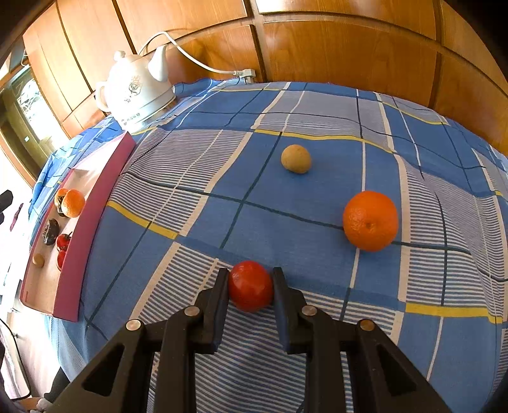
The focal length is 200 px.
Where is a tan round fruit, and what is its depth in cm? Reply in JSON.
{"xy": [296, 158], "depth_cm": 15.8}
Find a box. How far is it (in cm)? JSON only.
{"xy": [86, 229], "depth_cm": 15.8}
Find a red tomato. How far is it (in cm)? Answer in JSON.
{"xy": [250, 284], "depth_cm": 10.3}
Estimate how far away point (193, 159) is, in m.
0.21
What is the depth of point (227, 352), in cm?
9.5
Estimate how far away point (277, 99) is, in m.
0.27
